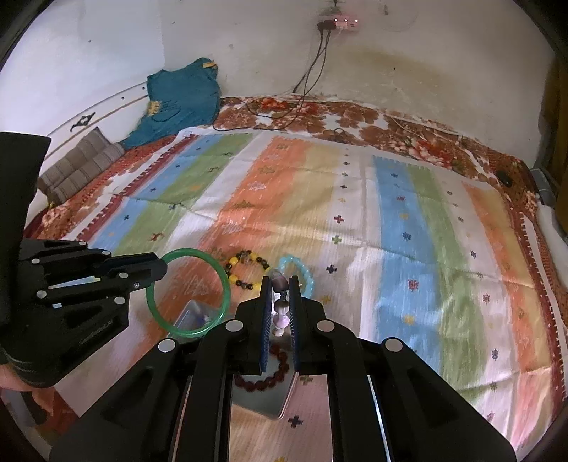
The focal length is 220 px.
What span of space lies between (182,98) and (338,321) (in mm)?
1030

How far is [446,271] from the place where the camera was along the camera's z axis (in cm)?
31.5

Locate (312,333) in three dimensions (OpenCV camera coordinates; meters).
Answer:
(0.011, 0.039, 0.077)

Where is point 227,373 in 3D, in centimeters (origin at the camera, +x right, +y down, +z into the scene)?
(-1.9, 4.8, 6.2)

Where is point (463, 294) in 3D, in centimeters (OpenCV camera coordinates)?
(32.1, 11.1, 27.8)

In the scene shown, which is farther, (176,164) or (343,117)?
(343,117)

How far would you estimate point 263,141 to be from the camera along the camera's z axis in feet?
2.086

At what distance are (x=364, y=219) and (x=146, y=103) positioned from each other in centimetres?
119.0

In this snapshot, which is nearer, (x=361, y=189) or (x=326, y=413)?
(x=326, y=413)

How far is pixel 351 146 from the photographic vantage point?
64.2cm

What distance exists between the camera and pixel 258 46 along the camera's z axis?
2.378 feet

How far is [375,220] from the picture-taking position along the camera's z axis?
0.404 metres

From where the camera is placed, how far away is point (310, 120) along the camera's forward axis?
29.65 inches

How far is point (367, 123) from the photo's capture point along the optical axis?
0.723 meters

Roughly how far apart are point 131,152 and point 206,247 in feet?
2.086

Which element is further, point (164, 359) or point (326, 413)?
point (326, 413)

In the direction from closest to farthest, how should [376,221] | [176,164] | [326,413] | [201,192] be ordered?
[326,413] < [376,221] < [201,192] < [176,164]

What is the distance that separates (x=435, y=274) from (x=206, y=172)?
1.840ft

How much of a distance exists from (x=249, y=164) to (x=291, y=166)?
108mm

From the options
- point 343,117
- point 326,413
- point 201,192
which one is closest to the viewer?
point 326,413

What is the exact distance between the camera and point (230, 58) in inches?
31.41

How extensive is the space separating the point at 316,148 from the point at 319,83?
44.5 centimetres

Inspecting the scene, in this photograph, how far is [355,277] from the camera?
31.8 cm
